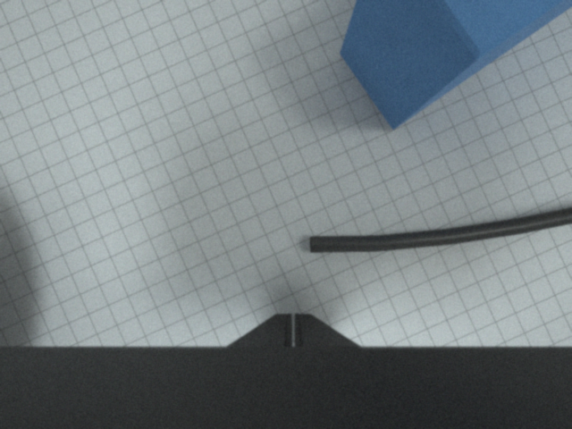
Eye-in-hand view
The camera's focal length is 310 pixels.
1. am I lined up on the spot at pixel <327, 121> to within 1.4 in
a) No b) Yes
a) No
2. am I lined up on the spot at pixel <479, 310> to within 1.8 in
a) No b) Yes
a) No
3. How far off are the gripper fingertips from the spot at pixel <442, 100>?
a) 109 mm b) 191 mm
a) 109 mm
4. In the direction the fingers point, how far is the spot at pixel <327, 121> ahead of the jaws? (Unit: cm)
0.5 cm
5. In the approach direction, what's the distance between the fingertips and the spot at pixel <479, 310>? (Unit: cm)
0.5 cm
